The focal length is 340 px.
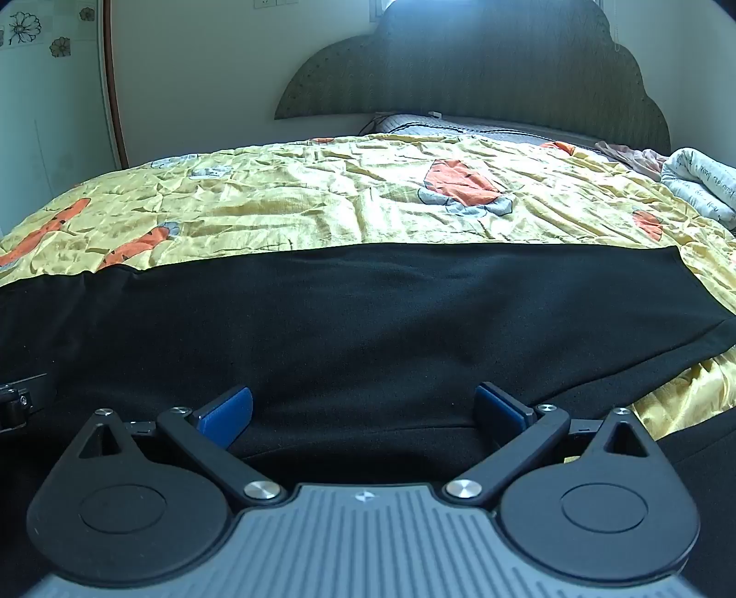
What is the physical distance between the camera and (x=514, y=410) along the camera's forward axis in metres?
0.098

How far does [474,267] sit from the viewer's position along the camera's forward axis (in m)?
0.198

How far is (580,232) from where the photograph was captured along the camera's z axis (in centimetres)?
26.6

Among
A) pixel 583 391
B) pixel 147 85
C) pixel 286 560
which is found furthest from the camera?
pixel 147 85

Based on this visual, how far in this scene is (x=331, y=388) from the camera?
14.0 centimetres

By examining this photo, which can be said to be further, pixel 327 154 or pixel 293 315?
pixel 327 154

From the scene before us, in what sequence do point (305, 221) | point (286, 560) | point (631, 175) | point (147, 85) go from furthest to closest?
point (147, 85) → point (631, 175) → point (305, 221) → point (286, 560)

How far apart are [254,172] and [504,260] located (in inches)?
13.71

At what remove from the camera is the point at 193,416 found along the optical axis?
8.8 cm

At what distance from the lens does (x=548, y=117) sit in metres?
1.116

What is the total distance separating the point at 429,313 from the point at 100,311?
0.683 ft

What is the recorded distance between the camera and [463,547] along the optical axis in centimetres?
3.9

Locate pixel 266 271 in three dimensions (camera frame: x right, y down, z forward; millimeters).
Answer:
(-60, -22, 197)

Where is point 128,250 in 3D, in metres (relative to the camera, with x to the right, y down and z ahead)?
(-0.227, -0.055, 0.263)

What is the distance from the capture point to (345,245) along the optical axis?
0.244 meters

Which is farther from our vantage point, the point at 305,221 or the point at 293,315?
the point at 305,221

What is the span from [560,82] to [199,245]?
149.8 cm

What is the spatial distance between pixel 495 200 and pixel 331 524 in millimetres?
329

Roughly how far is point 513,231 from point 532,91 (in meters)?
1.251

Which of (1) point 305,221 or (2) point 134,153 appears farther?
(2) point 134,153

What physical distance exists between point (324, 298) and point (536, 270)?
13.4 cm

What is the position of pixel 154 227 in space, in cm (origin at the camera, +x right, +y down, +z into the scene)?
(-22.0, -8.4, 29.7)

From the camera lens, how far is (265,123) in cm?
103.6
